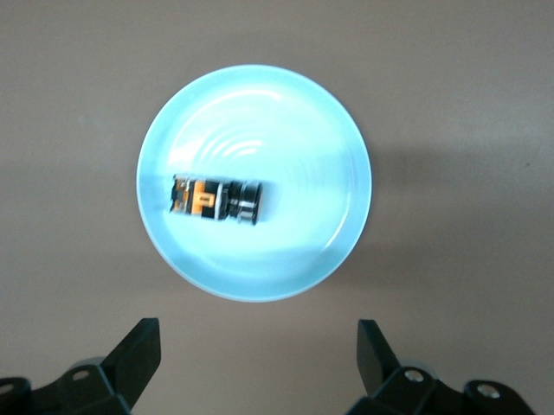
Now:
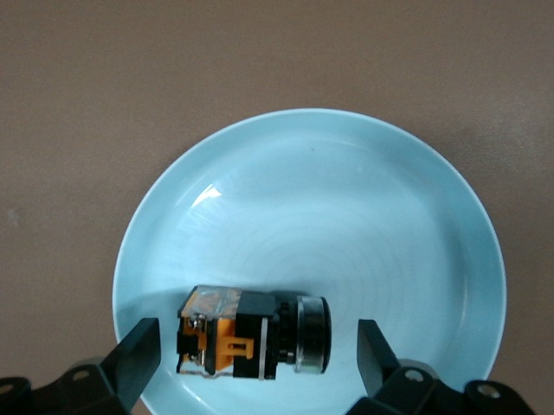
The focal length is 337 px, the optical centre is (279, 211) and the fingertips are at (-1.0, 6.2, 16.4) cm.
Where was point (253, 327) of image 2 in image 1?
[214, 188]
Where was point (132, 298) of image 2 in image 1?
[149, 174]
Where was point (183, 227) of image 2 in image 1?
[182, 136]
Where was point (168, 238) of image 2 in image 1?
[173, 141]
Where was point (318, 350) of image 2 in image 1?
[251, 207]
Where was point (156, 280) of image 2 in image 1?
[164, 166]
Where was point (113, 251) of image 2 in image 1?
[140, 145]
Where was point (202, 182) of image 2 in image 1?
[194, 108]
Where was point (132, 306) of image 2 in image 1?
[148, 178]
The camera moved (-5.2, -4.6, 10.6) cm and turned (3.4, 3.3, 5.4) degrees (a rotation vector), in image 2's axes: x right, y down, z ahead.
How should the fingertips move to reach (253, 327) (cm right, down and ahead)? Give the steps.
In image 1: (214, 188)
Lens distortion: small
With the camera's turn undone = (214, 188) rotated by (-3.4, -3.3, -5.4) degrees = (193, 215)
Disparity in y = 215 - 327 = -112 px
Pixels from centre = 215 - 211 = 4 px
Depth = (focal length × move down - pixels from centre × move ahead) / disparity = (337 × (-4.6) - 4 × 10.6) / (-112) = (-1550.2 - 42.4) / (-112) = -1592.6 / (-112) = 14.2 cm
Right of the camera = (x - centre x) × depth / focal length = (253 - 279) × 14.2 / 337 = -1.1 cm
Down from the camera = (y - centre y) × depth / focal length = (327 - 211) × 14.2 / 337 = 4.9 cm
From the fingertips = (right, down, depth) - fingertips = (-1.1, 4.9, 14.2) - (-1.0, 6.2, 16.4) = (-0.1, -1.3, -2.2) cm
Between the fingers? maybe
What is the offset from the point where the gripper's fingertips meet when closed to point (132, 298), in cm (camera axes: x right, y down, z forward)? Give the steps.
In image 1: (149, 174)
Lens distortion: small
With the camera's turn undone = (149, 174) rotated by (-3.4, -3.3, -5.4) degrees = (125, 207)
Disparity in y = 207 - 298 = -91 px
Pixels from centre = 207 - 211 = -4 px
Depth = (focal length × move down - pixels from centre × move ahead) / disparity = (337 × (-4.6) - (-4) × 10.6) / (-91) = (-1550.2 - (-42.4)) / (-91) = -1507.8 / (-91) = 16.6 cm
Right of the camera = (x - centre x) × depth / focal length = (132 - 279) × 16.6 / 337 = -7.2 cm
Down from the camera = (y - centre y) × depth / focal length = (298 - 211) × 16.6 / 337 = 4.3 cm
From the fingertips = (right, down, depth) - fingertips = (-7.2, 4.3, 16.6) - (-1.0, 6.2, 16.4) = (-6.2, -1.9, 0.2) cm
Between the fingers? no
